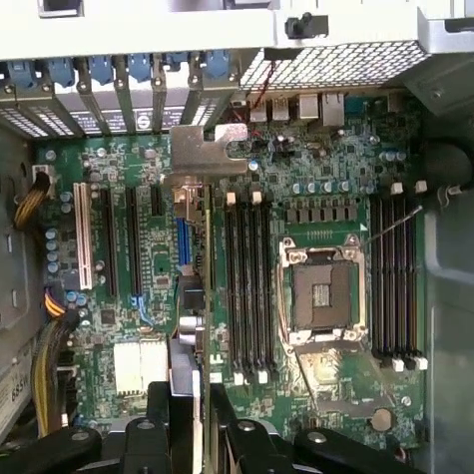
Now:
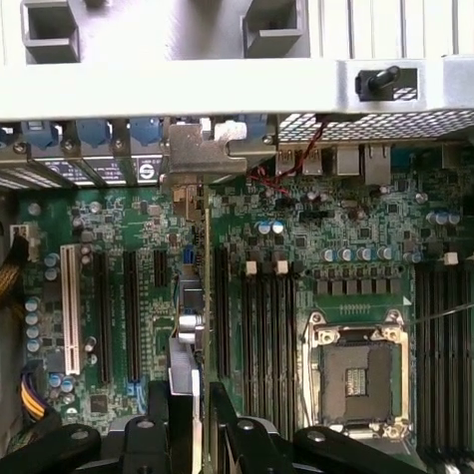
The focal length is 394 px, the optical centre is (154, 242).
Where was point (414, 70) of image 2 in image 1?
[326, 16]
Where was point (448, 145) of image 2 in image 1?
[393, 92]
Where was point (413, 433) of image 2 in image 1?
[369, 337]
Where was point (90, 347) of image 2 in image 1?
[100, 267]
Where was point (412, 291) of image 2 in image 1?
[368, 219]
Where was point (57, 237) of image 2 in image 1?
[70, 179]
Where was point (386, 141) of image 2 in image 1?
[339, 88]
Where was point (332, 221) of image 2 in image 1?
[300, 160]
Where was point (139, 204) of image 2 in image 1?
[137, 149]
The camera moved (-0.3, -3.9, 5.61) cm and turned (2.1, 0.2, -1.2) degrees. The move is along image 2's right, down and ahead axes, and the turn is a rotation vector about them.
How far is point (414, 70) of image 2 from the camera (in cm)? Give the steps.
In image 1: (326, 16)
Lens distortion: small
With the camera's turn undone = (326, 16) rotated by (-2.1, -0.2, 1.2) degrees = (325, 39)
Disparity in x = 325 − 414 = -89 px
Pixels from centre = 325 − 154 = 171 px
Depth = (focal length × move right − pixels from centre × move ahead) / disparity = (394 × (-0.3) − 171 × 5.61) / (-89) = (-118.2 − 959.31) / (-89) = -1077.51 / (-89) = 12.1 cm
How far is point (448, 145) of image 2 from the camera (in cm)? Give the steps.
In image 1: (393, 92)
Lens distortion: small
With the camera's turn undone = (393, 92) rotated by (-2.1, -0.2, 1.2) degrees = (391, 114)
Disparity in x = 391 − 448 = -57 px
Pixels from centre = 391 − 154 = 237 px
Depth = (focal length × move right − pixels from centre × move ahead) / disparity = (394 × (-0.3) − 237 × 5.61) / (-57) = (-118.2 − 1329.57) / (-57) = -1447.77 / (-57) = 25.4 cm
